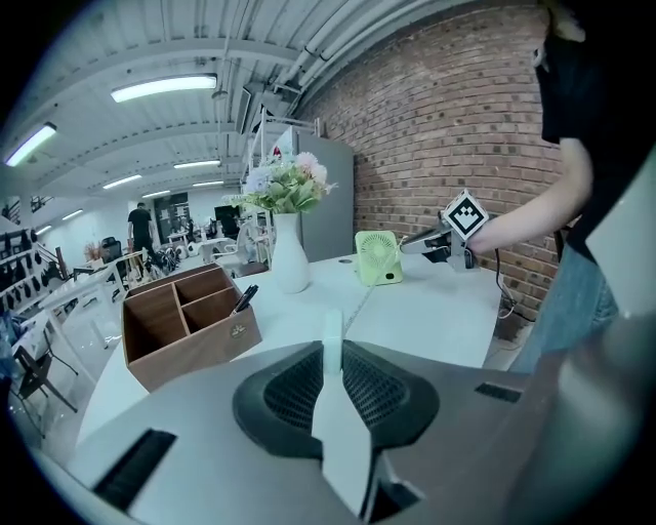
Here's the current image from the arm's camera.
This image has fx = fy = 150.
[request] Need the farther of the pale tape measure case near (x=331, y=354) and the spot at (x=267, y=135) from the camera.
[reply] The spot at (x=267, y=135).
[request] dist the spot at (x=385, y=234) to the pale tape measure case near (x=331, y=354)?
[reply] Approx. 43.1 cm.
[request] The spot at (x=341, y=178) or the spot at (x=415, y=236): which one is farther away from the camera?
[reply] The spot at (x=341, y=178).
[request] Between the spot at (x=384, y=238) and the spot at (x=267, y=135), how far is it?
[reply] Approx. 164.0 cm.
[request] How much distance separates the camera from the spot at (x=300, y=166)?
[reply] Approx. 32.7 cm.
